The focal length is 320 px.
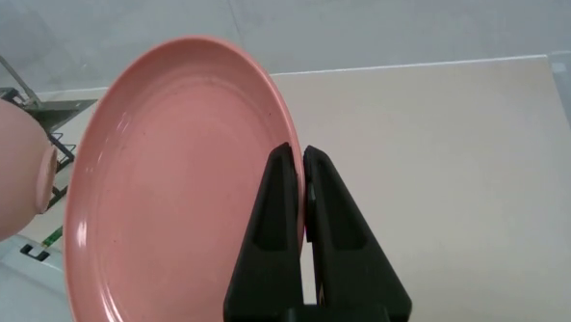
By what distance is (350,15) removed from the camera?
2.215ft

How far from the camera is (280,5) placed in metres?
0.722

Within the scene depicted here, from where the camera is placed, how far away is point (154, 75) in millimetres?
165

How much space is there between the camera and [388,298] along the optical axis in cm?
7.0

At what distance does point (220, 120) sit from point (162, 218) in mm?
63

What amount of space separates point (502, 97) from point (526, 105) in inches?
1.48

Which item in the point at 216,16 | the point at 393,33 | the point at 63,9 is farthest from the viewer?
the point at 63,9

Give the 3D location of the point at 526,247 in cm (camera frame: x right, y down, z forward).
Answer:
(24.8, 8.9, 32.7)

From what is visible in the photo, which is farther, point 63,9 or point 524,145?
point 63,9

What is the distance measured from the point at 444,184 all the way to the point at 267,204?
388 millimetres

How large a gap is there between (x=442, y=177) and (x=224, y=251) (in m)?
0.370

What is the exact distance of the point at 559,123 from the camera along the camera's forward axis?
0.441 metres

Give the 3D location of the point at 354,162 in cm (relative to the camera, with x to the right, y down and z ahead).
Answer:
(10.7, 0.3, 49.4)

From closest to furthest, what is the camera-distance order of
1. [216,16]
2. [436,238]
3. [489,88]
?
[436,238], [489,88], [216,16]

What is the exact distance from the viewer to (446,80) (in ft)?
1.948

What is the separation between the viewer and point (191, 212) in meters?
0.157

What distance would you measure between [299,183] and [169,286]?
0.099 m

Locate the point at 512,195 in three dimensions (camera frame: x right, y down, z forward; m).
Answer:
(0.269, 0.041, 0.377)

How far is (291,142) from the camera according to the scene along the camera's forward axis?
11.1 cm

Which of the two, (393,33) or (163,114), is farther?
(393,33)

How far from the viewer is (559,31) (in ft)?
1.821

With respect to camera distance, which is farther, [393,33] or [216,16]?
[216,16]

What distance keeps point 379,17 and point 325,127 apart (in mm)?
273
